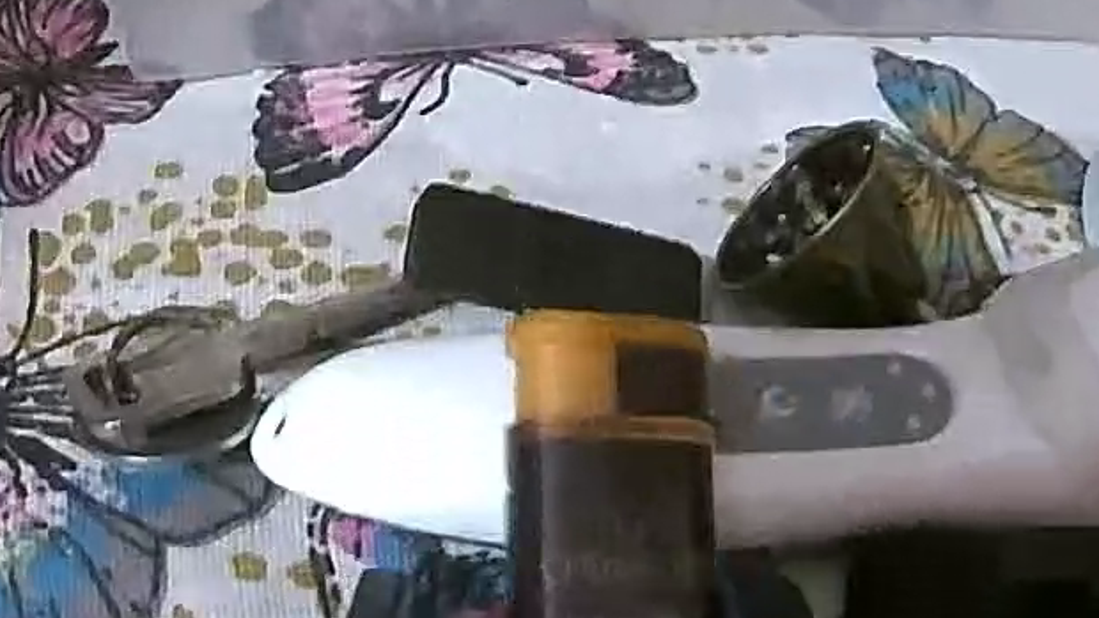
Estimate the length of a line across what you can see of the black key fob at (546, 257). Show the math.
Physical size ≈ 4.5 cm
Edges: (407, 239), (702, 279)
Size in pixels = √((702 - 407)² + (279 - 239)²) = 298 px
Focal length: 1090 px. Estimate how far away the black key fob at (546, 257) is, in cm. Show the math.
Depth = focal length · physical size / size in pixels = 1090 · 4.5 / 298 = 16.5 cm
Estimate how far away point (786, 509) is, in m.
0.133
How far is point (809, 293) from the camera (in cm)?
15.8
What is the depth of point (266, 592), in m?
0.125
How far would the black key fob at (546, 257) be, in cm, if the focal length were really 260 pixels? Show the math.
Depth = focal length · physical size / size in pixels = 260 · 4.5 / 298 = 3.9 cm
